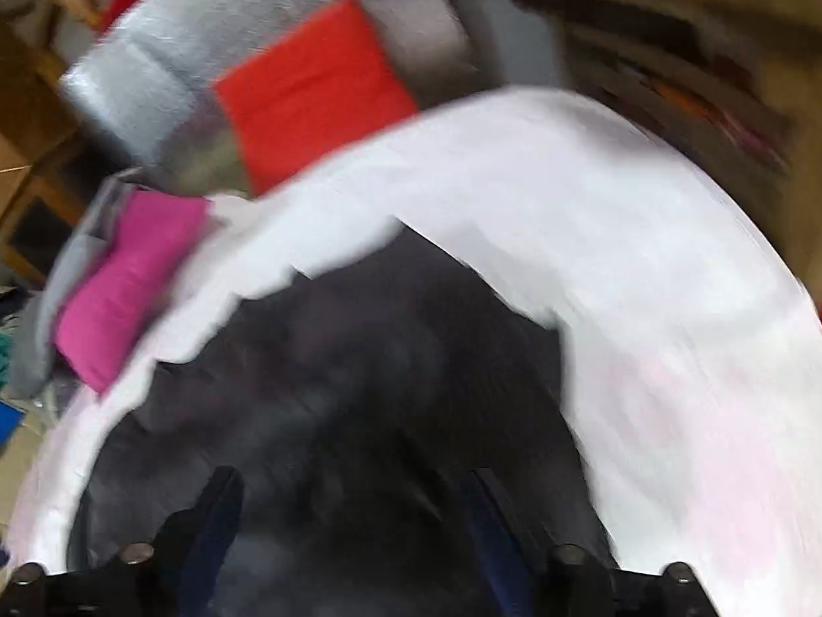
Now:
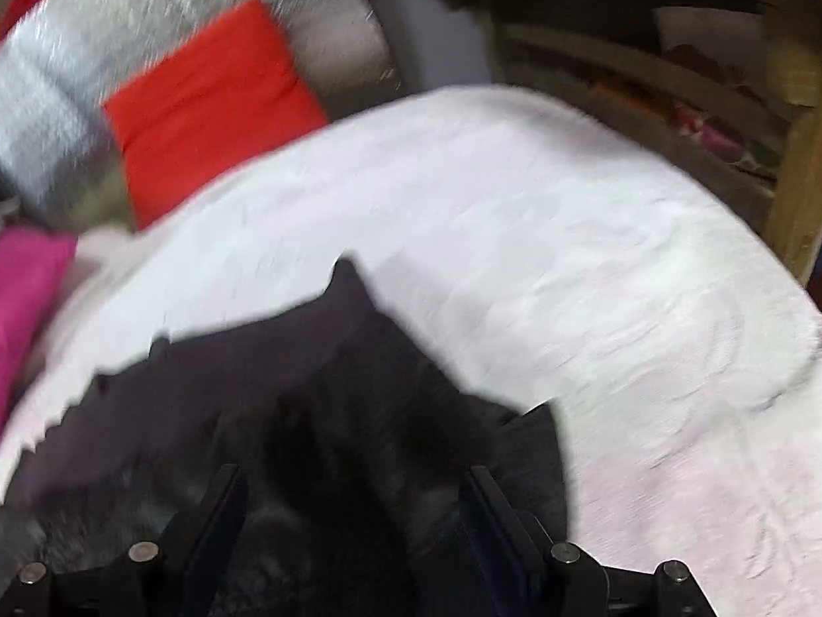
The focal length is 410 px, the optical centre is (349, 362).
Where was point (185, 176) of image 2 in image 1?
[296, 152]
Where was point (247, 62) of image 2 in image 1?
[348, 53]
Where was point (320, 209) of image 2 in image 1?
[419, 182]
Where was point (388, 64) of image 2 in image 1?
[469, 57]
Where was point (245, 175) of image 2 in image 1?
[352, 152]
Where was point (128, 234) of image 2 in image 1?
[246, 199]
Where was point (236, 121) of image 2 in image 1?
[341, 105]
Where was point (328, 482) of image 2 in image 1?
[423, 357]
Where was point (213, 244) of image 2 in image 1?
[328, 208]
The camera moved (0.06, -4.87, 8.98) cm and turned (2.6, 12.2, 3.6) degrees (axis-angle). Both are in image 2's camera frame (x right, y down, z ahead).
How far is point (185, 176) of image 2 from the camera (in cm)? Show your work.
Same point in image 1: (296, 152)
Lens distortion: too large to triangulate
Estimated depth ≈ 62.6 cm
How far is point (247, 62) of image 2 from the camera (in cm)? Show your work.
Same point in image 1: (348, 53)
Lens distortion: too large to triangulate
Estimated depth ≈ 58.2 cm
